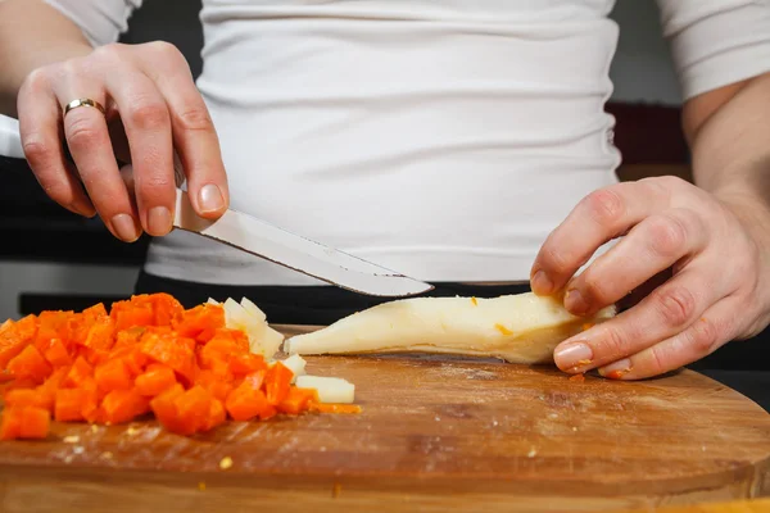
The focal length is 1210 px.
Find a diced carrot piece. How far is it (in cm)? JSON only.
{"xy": [171, 353], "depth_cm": 51.6}
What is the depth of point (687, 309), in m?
0.586
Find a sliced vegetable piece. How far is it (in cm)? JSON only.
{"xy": [329, 387], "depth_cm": 54.5}
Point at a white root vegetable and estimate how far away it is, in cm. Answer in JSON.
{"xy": [453, 328], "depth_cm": 62.5}
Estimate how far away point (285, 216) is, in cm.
67.8
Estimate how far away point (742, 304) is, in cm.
60.8
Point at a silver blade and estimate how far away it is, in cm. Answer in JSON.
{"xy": [297, 253], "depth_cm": 60.4}
